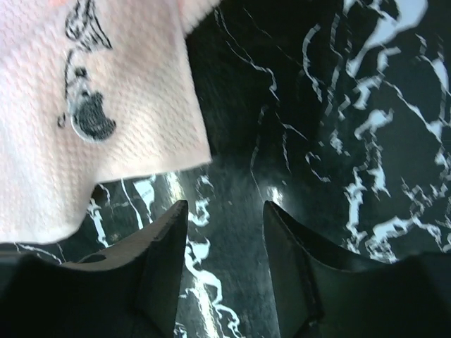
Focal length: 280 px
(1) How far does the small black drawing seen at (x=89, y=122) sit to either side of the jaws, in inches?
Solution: Best guess: 3.0 inches to the left.
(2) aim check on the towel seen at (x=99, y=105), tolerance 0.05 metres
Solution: No
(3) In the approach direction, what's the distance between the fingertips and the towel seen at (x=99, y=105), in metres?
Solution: 0.045 metres or so.
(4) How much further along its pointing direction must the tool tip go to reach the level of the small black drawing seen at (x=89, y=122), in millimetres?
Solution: About 40 millimetres, forward only.
